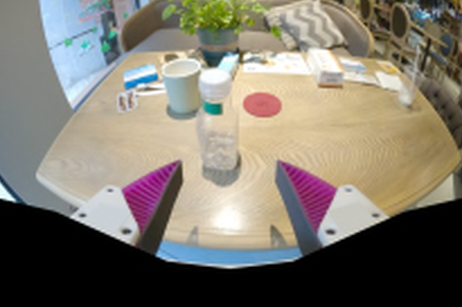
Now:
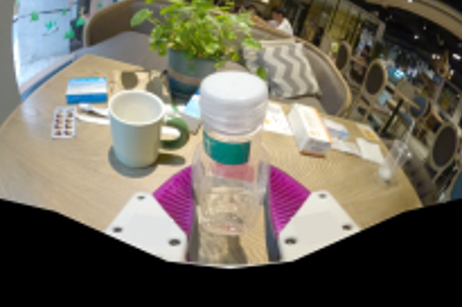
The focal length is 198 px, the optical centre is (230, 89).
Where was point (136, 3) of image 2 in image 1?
[160, 3]
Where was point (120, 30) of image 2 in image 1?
[152, 30]
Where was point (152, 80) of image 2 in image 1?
[190, 54]
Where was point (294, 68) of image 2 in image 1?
[316, 24]
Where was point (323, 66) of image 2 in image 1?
[344, 17]
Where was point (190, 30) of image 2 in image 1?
[209, 11]
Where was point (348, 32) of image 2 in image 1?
out of view
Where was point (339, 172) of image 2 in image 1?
[356, 98]
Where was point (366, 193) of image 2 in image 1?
[385, 114]
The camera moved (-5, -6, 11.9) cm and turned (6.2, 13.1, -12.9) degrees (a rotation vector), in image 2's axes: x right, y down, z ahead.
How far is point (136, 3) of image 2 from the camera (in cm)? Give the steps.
Match in image 1: (160, 3)
Lens distortion: too large to triangulate
Depth ≈ 132.9 cm
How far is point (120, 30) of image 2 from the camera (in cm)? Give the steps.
Match in image 1: (152, 30)
Lens distortion: too large to triangulate
Depth ≈ 127.5 cm
